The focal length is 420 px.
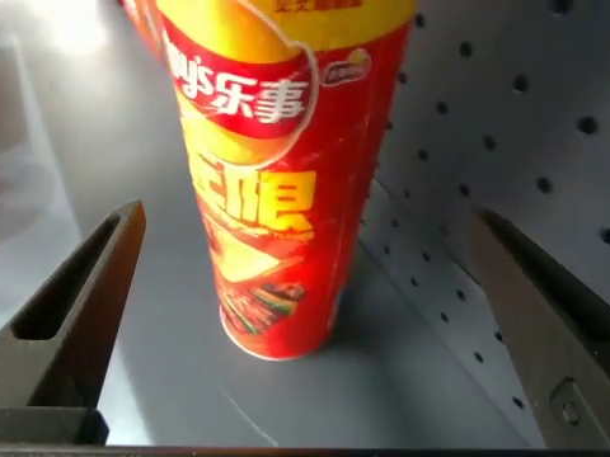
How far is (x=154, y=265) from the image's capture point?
0.26 metres

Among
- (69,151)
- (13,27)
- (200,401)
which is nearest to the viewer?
(200,401)

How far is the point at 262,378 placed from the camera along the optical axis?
231 millimetres

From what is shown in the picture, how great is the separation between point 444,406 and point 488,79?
0.557 feet

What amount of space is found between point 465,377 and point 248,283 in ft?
0.48

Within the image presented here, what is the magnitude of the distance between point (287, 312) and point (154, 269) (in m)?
0.12

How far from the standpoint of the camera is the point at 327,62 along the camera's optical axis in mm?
91

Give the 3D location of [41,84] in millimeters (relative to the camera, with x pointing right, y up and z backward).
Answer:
(-241, 132, -360)

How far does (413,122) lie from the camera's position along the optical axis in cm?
19.1

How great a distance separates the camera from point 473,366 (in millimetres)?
231

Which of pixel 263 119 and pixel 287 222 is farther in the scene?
pixel 287 222

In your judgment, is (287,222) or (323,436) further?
(323,436)

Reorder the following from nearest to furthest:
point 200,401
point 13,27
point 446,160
point 446,160 < point 200,401 < point 13,27

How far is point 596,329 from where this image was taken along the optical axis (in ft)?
0.28

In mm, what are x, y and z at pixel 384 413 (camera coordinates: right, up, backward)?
(42, -99, -226)

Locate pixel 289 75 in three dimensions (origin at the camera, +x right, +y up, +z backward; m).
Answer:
(-0.004, 0.034, -0.092)

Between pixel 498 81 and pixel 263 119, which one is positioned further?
pixel 498 81

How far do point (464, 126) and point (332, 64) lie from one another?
94 mm

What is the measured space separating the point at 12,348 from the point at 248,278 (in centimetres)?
9.7

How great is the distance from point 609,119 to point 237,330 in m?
0.17

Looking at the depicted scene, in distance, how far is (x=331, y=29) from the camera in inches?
3.36

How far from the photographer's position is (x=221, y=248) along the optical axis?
157 millimetres

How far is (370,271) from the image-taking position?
0.905 ft
